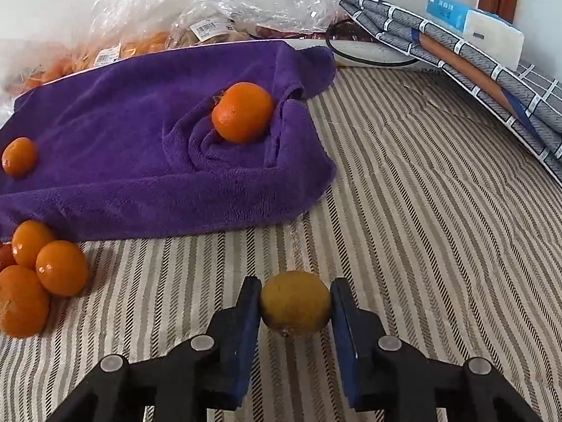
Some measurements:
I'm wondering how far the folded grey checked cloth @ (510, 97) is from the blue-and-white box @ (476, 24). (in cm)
about 12.3 centimetres
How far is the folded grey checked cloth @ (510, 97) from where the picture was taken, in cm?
about 19.7 centimetres
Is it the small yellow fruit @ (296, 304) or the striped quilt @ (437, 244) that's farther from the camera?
the striped quilt
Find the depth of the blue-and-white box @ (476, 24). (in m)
about 0.246 metres
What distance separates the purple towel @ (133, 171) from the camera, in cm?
about 19.2 centimetres
